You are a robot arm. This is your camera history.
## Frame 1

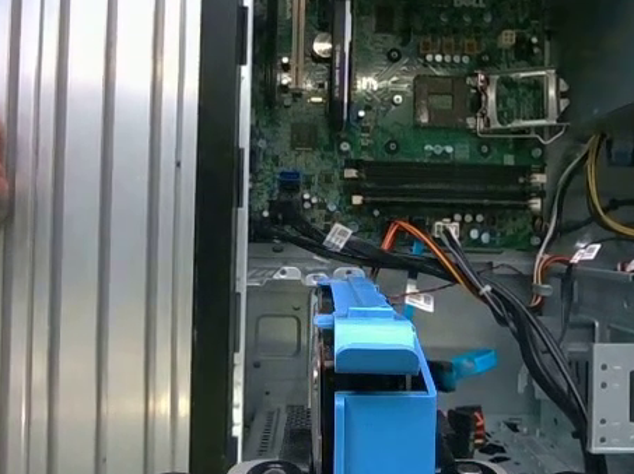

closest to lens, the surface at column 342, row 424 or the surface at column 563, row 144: the surface at column 342, row 424
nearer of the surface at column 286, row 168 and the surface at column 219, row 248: the surface at column 219, row 248
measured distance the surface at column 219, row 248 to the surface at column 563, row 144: 31.8 cm
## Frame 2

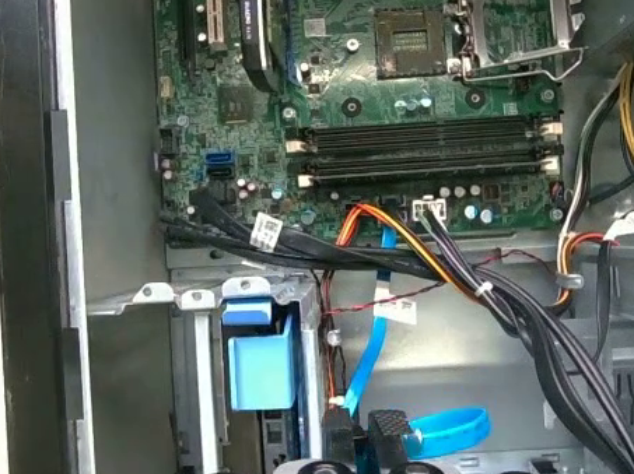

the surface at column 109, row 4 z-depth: 27.4 cm
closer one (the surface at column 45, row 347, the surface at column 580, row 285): the surface at column 45, row 347
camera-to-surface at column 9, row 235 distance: 19.0 cm
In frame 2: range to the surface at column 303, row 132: 32.6 cm
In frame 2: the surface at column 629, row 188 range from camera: 33.3 cm
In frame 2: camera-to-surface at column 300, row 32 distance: 34.0 cm
